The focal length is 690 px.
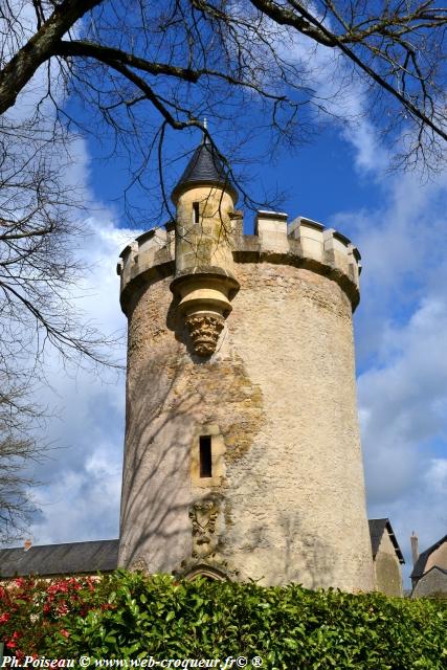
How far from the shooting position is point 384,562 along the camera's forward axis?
2714cm

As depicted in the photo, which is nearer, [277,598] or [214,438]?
[277,598]

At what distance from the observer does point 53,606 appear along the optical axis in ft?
19.7

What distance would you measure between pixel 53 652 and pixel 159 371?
19.9ft

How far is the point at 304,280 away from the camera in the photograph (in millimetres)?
11430

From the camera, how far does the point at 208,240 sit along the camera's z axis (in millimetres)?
10883

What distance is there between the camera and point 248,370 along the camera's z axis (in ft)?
34.6

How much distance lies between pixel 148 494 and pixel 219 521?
1.39 m

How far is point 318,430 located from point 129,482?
10.5 ft

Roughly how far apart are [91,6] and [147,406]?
6.88 metres

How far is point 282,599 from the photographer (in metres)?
6.18

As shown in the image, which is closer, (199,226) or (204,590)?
(204,590)

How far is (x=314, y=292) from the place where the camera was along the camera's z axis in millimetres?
11477

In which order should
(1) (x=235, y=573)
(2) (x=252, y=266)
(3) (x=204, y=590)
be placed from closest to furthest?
(3) (x=204, y=590) < (1) (x=235, y=573) < (2) (x=252, y=266)

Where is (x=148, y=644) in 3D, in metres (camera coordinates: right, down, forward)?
(-0.57, 2.34, 5.19)

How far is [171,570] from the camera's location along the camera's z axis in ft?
32.2

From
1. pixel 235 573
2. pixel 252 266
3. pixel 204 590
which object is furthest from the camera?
pixel 252 266

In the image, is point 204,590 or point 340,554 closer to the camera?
point 204,590

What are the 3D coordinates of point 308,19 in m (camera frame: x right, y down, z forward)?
(0.64, -2.39, 5.19)

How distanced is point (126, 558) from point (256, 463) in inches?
105

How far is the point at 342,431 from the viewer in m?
11.0

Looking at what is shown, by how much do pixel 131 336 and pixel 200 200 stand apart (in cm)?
268

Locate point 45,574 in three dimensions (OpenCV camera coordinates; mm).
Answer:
(-8154, 10960, 31438)
